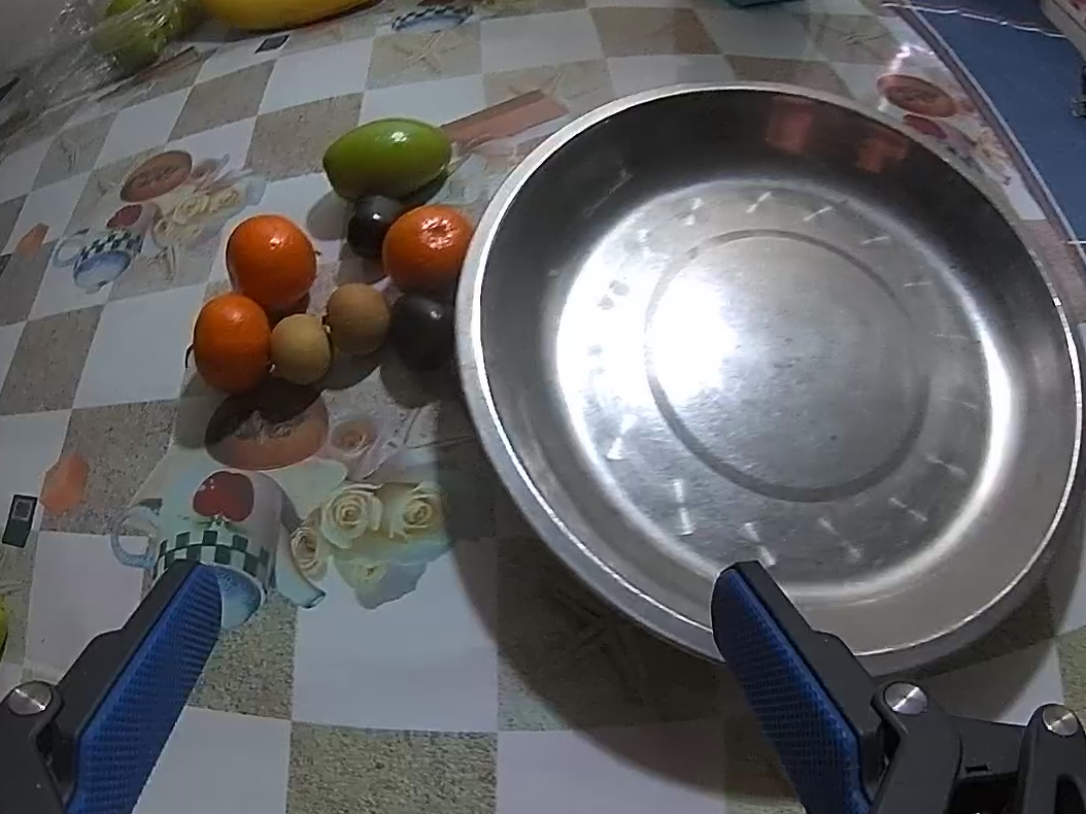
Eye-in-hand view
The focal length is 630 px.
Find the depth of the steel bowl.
0.216 meters

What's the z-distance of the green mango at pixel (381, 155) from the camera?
0.253 meters

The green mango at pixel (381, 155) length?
0.055 meters

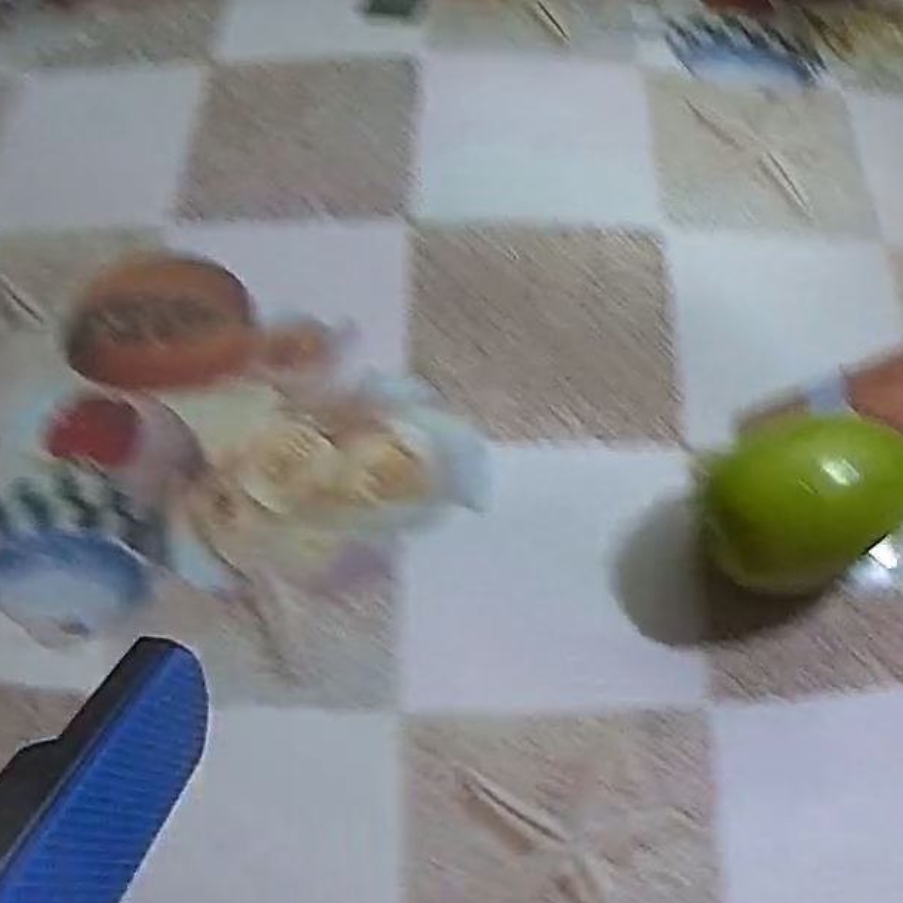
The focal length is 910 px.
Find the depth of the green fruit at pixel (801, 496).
0.179 meters

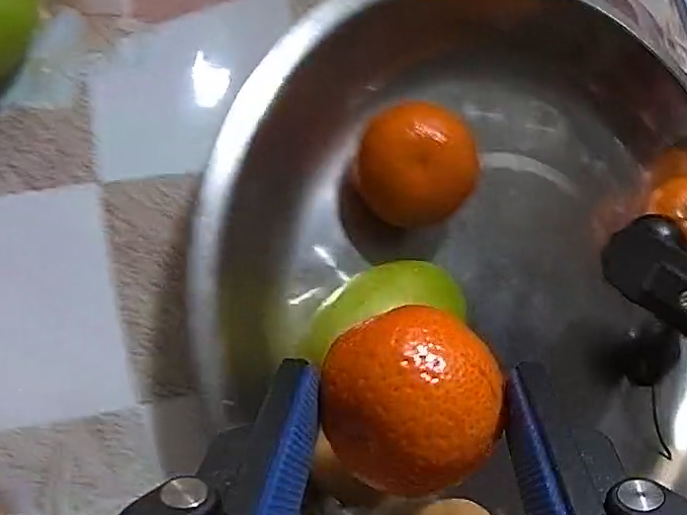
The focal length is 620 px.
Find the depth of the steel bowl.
0.239 meters

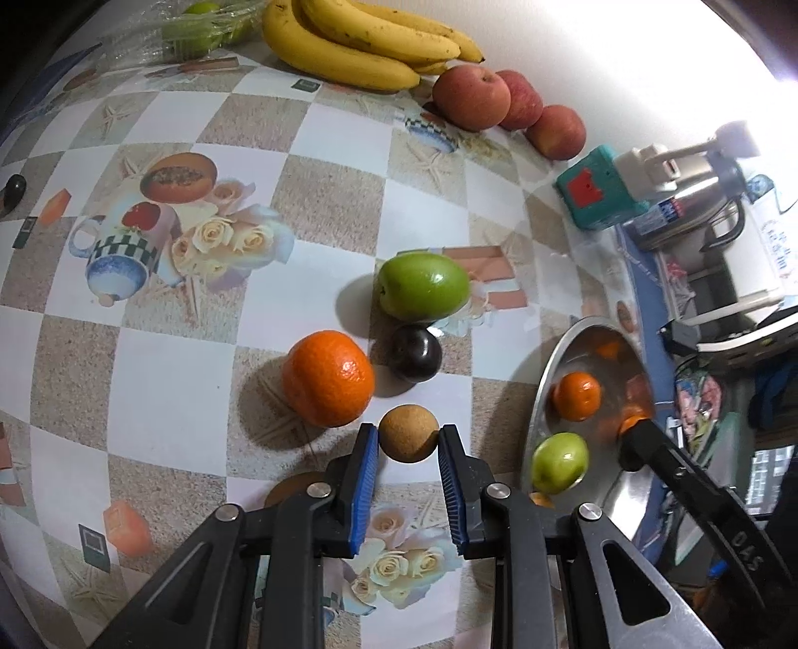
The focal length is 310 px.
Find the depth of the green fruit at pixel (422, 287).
0.141 meters

